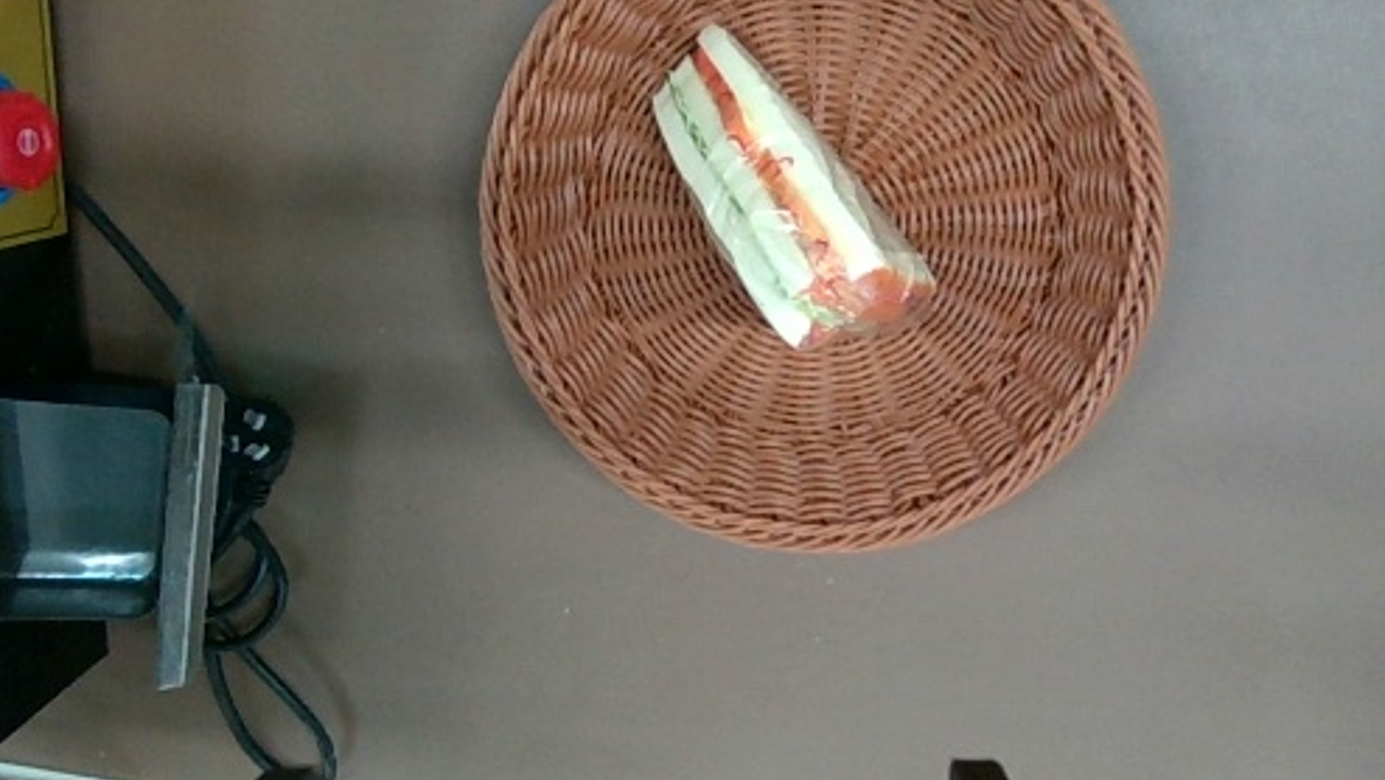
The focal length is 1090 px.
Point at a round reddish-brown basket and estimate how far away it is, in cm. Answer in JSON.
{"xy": [946, 51], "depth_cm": 48.4}
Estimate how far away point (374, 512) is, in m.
0.564
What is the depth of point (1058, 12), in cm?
44.3
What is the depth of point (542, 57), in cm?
44.9
